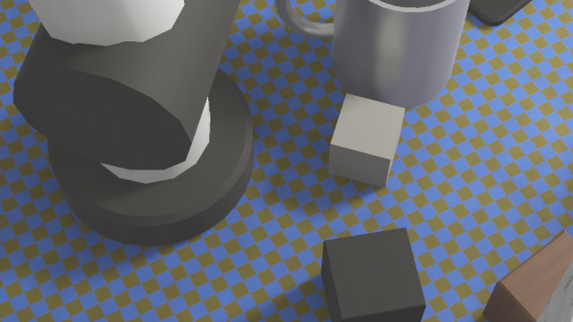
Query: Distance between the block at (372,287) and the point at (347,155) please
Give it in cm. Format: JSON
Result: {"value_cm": 9.0}
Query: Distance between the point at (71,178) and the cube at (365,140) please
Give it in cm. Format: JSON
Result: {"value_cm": 16.6}
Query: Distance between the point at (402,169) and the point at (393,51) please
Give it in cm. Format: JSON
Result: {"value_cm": 7.6}
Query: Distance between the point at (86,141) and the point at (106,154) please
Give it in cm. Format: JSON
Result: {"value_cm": 1.3}
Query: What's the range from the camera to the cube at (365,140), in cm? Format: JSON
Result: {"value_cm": 62.6}
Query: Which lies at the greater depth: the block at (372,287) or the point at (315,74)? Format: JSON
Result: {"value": "point at (315,74)"}
